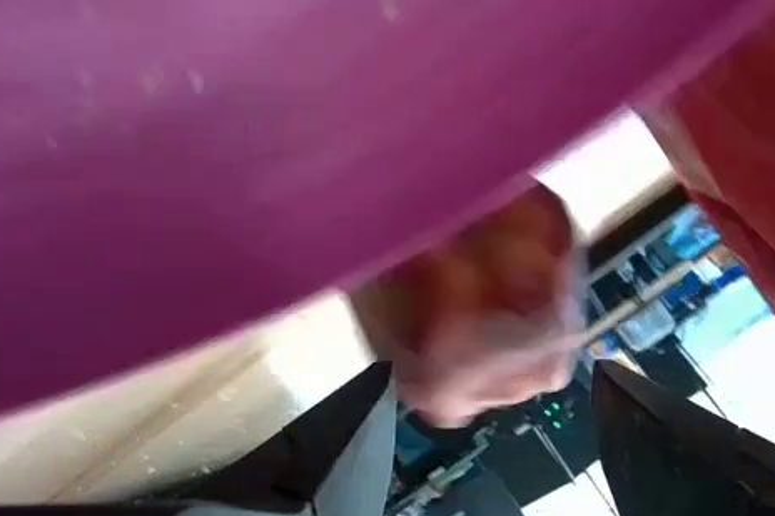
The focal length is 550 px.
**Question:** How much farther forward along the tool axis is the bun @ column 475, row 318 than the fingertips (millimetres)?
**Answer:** 7 mm.

